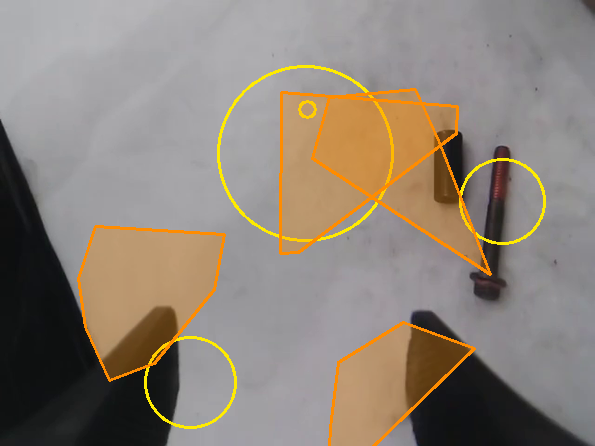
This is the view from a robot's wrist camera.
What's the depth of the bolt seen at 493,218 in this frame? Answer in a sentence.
The distance between the lens and the bolt seen at 493,218 is 24.8 centimetres.
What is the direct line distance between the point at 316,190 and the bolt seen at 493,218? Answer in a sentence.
Measured point to point, the point at 316,190 and the bolt seen at 493,218 are 10.1 centimetres apart.
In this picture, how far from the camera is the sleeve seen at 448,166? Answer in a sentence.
The sleeve seen at 448,166 lies at roughly 25.5 centimetres from the camera.
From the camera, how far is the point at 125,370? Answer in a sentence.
In this image, the depth of the point at 125,370 is roughly 9.1 centimetres.
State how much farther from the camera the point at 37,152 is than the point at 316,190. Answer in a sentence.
Seen from the camera, the point at 37,152 lies further off than the point at 316,190 by about 9.8 centimetres.
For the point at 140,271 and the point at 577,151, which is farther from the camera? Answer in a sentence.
Checking the point at 140,271 against the point at 577,151, the farther from the camera turns out to be the point at 140,271.
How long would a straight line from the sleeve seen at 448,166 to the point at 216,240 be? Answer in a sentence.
Measured point to point, the sleeve seen at 448,166 and the point at 216,240 are 15.4 centimetres apart.
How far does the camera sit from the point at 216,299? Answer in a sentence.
From the viewpoint of this photo, the point at 216,299 is 30.7 centimetres away.
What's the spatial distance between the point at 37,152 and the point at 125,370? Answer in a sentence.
A string stretched from the point at 37,152 to the point at 125,370 would measure 35.2 centimetres.
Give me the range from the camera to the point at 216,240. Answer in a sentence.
The point at 216,240 lies at roughly 31.1 centimetres from the camera.
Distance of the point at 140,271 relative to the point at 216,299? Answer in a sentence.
distance from the point at 216,299 to the point at 140,271 is roughly 6.6 centimetres
